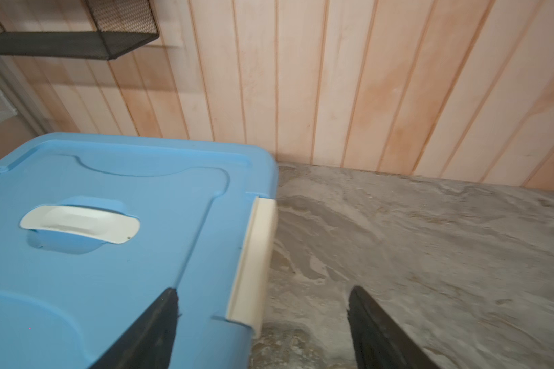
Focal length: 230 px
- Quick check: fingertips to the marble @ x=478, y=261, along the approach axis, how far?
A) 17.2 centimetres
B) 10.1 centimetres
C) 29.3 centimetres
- A
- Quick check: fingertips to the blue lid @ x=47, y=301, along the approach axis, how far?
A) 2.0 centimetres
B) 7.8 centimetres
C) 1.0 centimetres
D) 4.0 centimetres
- D
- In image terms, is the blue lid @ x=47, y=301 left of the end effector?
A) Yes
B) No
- A
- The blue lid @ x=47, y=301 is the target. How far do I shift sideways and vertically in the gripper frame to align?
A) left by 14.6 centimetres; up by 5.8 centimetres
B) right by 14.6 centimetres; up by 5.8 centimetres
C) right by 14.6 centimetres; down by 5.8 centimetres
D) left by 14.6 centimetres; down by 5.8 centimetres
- D
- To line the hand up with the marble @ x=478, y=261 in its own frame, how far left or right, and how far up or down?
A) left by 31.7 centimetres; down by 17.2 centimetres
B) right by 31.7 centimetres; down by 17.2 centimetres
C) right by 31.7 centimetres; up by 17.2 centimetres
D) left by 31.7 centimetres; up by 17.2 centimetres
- B
